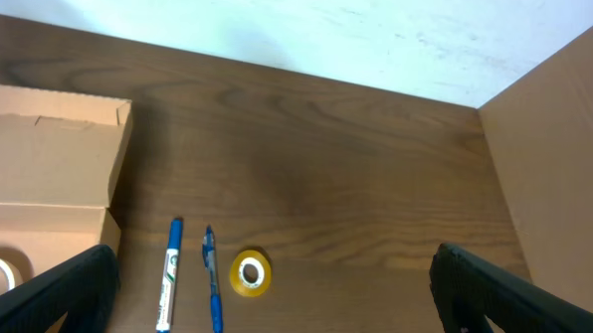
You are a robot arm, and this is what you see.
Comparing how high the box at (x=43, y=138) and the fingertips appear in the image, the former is higher.
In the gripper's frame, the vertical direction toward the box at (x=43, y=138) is down.
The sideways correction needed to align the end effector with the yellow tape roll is 1.2 inches to the left.
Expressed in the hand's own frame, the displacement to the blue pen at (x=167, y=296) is 5.1 inches to the left, 9.9 inches down and 8.3 inches forward.
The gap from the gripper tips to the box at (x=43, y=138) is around 15.8 inches.
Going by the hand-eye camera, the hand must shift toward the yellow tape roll down.
